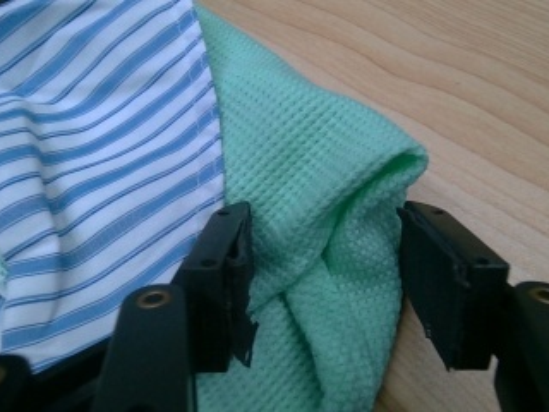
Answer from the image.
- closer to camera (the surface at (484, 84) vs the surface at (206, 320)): surface at (206, 320)
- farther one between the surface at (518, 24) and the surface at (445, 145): surface at (518, 24)
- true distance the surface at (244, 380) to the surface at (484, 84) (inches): 5.2
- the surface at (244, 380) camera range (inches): 3.2
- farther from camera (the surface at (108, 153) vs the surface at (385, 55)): surface at (385, 55)
